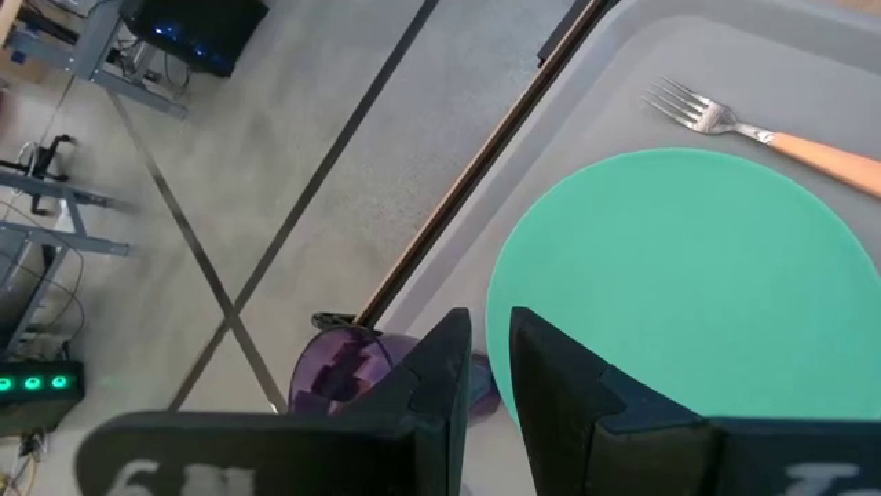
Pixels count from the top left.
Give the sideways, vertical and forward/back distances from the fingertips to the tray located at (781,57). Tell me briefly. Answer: 22.8 centimeters right, 7.9 centimeters up and 24.5 centimeters forward.
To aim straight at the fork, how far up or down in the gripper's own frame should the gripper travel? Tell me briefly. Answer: Move 4.1 centimeters up.
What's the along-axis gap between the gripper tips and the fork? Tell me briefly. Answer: 25.6 centimeters along the approach axis.
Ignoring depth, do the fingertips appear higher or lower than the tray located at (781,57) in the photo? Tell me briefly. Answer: In the photo, the fingertips appear lower than the tray located at (781,57).
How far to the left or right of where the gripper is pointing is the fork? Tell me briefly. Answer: 18.2 centimeters right to line up with the fork.
